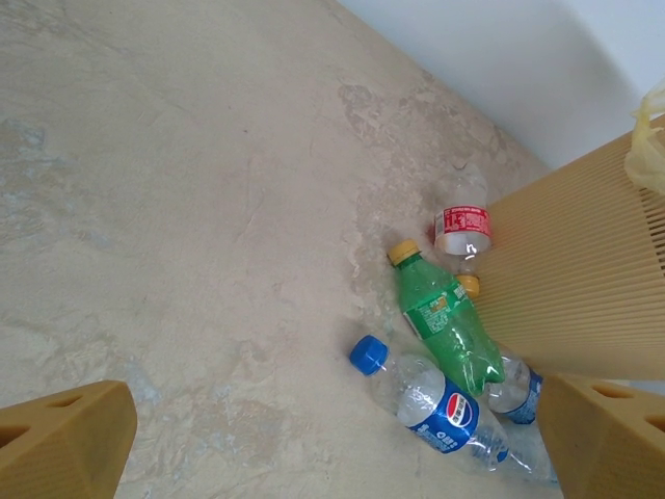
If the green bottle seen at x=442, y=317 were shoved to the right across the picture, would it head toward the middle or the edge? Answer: The edge.
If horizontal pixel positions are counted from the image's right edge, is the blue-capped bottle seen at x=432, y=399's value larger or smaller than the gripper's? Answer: Smaller.
